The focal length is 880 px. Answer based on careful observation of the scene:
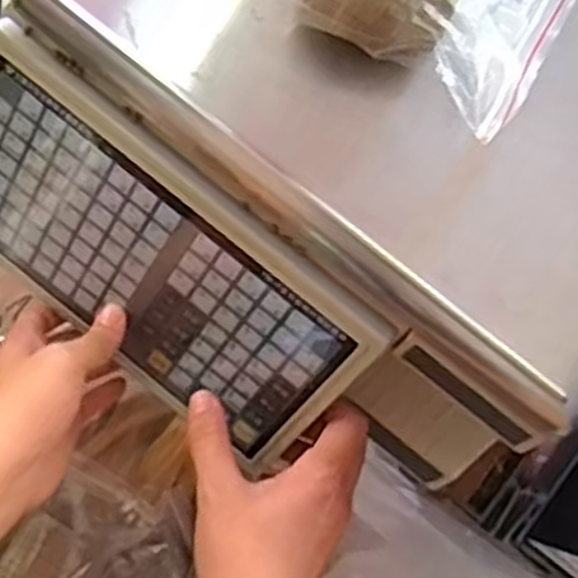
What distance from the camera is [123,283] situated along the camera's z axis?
49.5cm

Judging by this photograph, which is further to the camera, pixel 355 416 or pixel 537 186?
pixel 355 416

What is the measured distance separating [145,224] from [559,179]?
8.37 inches

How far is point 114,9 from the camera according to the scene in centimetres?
44.1

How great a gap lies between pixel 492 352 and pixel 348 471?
10.6 cm

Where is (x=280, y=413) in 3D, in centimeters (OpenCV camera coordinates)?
(-0.5, 6.9, 49.3)

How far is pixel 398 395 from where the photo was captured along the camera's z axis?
0.533 m

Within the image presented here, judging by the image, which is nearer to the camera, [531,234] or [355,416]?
[531,234]

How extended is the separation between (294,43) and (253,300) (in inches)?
5.30

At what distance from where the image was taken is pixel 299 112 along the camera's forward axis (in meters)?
0.445

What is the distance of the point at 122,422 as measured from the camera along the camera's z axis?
2.211 ft

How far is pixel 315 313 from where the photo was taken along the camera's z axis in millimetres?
453

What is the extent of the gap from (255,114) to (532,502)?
0.308 metres

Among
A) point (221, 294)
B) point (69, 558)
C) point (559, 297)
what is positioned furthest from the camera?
point (69, 558)

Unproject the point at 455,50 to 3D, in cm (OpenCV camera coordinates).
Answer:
(7.6, -10.8, 39.7)

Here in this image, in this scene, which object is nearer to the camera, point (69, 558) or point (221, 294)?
point (221, 294)

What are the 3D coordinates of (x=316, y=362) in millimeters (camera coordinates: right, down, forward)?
(15, 39, 468)

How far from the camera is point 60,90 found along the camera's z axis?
1.493 feet

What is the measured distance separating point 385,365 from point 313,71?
180 millimetres

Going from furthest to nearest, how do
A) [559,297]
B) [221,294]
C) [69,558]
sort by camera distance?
[69,558]
[221,294]
[559,297]

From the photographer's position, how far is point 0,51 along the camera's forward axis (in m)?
0.454

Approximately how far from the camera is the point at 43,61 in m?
0.455

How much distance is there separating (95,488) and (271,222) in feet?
1.018
